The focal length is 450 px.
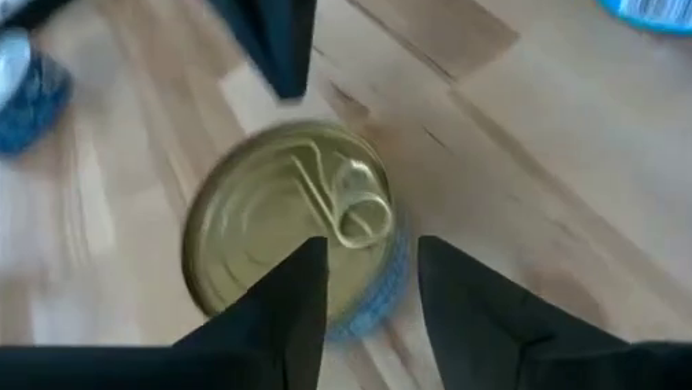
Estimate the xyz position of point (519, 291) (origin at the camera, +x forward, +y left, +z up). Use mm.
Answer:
(76, -29, -16)

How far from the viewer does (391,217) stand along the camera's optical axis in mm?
149

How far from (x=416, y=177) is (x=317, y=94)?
0.240 feet

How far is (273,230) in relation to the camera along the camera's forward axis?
169 millimetres

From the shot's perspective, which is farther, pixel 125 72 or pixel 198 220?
pixel 125 72

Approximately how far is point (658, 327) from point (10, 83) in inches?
14.15

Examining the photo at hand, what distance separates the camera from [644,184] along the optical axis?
0.155 m

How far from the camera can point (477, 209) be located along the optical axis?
172 millimetres

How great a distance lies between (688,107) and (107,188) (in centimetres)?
27.5

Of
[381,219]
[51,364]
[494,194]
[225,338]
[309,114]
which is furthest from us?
[309,114]

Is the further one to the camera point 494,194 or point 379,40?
point 379,40

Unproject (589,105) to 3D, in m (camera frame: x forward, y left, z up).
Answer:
(0.174, -0.095, 0.035)

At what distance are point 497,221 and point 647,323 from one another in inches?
2.15

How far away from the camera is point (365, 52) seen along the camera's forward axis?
0.226 m

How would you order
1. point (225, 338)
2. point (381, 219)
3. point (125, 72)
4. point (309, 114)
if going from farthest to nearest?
point (125, 72) → point (309, 114) → point (381, 219) → point (225, 338)

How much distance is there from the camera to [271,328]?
6.2 centimetres

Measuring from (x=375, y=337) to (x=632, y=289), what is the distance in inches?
3.39

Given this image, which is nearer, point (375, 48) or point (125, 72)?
point (375, 48)

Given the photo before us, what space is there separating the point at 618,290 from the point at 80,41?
1.239ft

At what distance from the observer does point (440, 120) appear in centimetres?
19.4

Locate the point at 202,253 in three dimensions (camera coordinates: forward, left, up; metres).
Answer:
(0.170, 0.055, -0.022)

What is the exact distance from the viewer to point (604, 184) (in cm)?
15.9

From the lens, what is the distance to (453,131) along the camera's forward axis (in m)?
0.189
